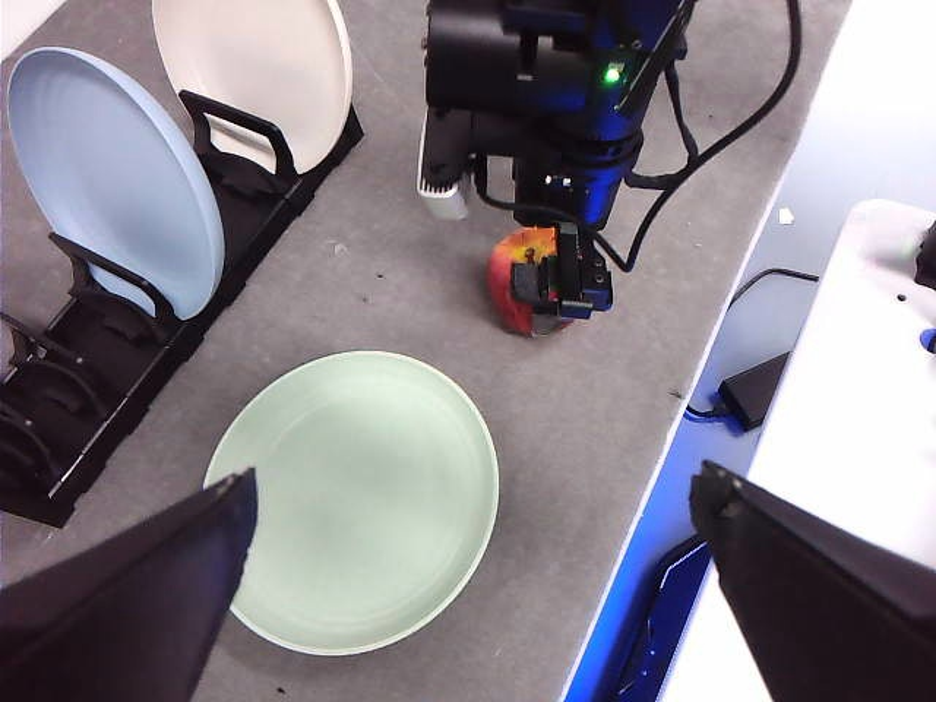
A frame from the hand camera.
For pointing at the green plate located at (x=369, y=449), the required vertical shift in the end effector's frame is down.
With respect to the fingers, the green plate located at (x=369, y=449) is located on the left.
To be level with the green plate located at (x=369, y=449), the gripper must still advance 30.5 cm.
